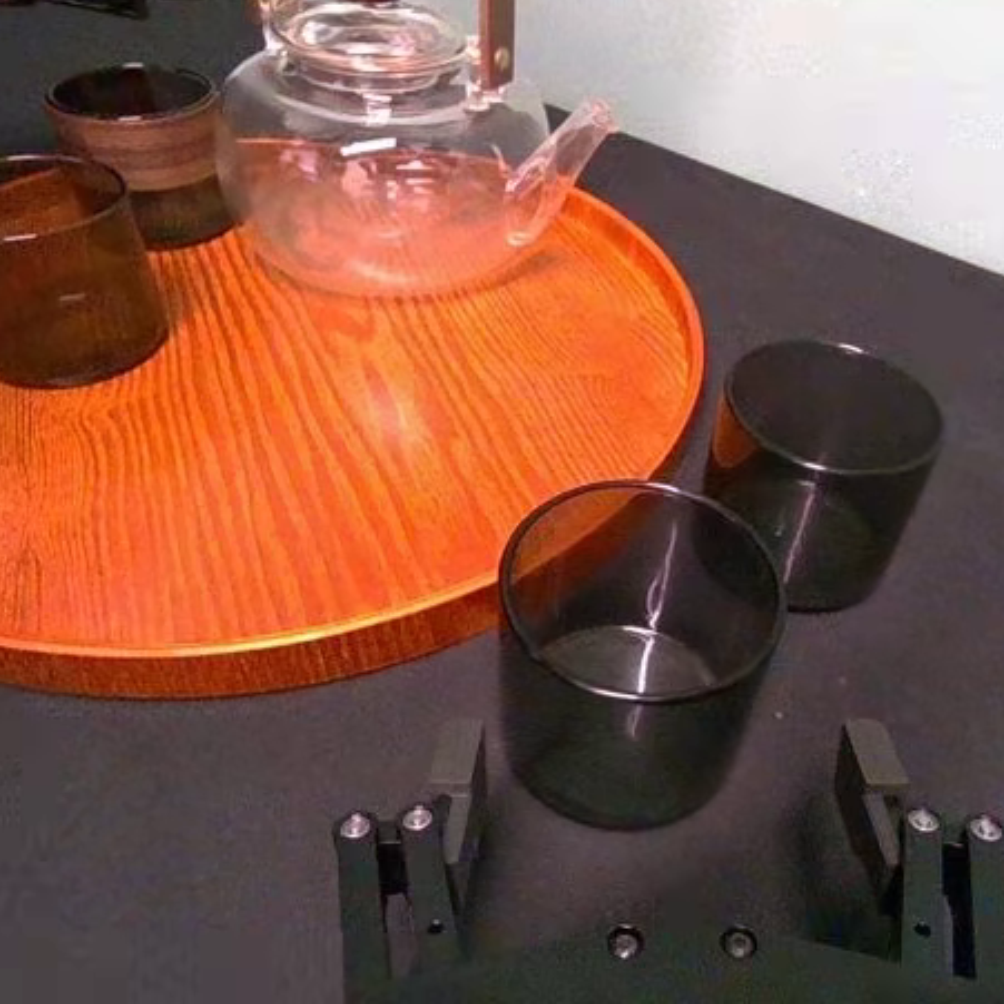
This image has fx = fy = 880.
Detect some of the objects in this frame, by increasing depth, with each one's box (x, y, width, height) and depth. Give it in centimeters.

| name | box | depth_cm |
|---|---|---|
| dark glass cup | [499, 483, 287, 345] | 25.5 |
| dark glass cup | [706, 341, 238, 269] | 29.8 |
| dark glass cup | [45, 62, 187, 187] | 35.5 |

